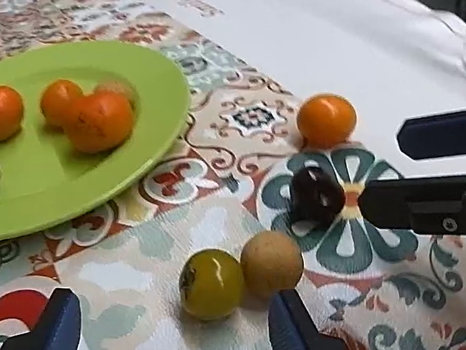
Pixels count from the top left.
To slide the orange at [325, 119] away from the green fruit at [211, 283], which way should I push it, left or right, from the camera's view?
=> right
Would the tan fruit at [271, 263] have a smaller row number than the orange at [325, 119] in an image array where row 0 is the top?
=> no
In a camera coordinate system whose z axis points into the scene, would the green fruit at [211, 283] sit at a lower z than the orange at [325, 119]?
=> yes
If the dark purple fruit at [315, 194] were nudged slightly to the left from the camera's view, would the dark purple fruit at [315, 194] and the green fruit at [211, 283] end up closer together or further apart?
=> closer together
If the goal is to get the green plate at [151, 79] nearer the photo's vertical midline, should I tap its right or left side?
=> left
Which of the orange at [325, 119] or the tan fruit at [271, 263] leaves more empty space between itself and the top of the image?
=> the tan fruit
